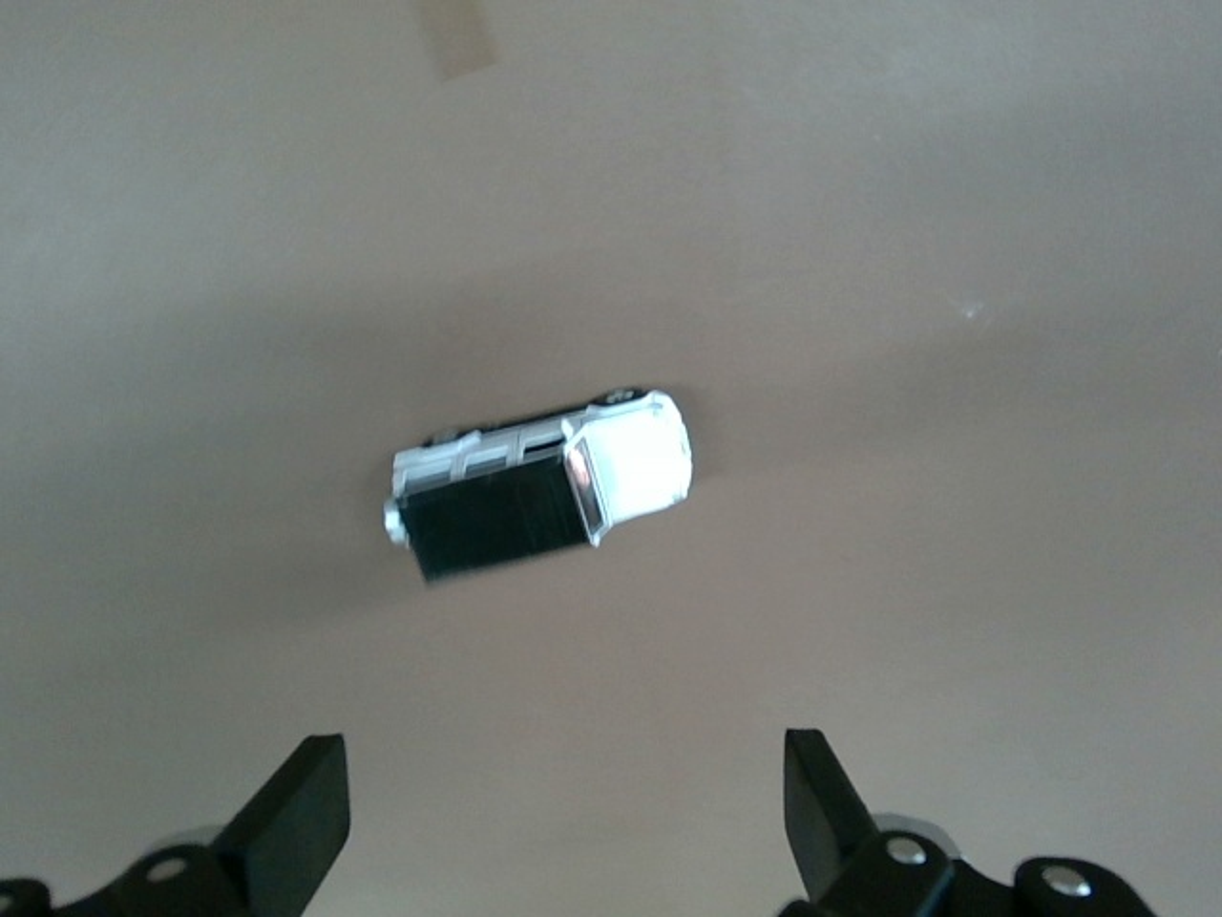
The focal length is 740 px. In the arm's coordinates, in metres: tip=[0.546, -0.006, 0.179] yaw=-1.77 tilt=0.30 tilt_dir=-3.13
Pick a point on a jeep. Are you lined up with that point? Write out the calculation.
Jeep: pixel (547, 488)
Where the gripper would land: (566, 489)
Error right in the image ≈ -0.007 m
Error up in the image ≈ 0.001 m
Image right, in the arm's axes = (cos(yaw), sin(yaw)) = (cos(-1.77), sin(-1.77)) = (-0.198, -0.980)
Image up, in the arm's axes = (-sin(yaw), cos(yaw)) = (0.980, -0.198)
Move = error right × image right + error up × image up = -0.007 × (-0.198, -0.980) + 0.001 × (0.980, -0.198) = (0.002, 0.007) m
New position = tip + move = (0.546, -0.006) + (0.002, 0.007) = (0.548, 0.001) m
Distance to move = √(0.002² + 0.007²) = 0.007 m
Lined up (within 0.02 m)? 0.007 < 0.02, so yes
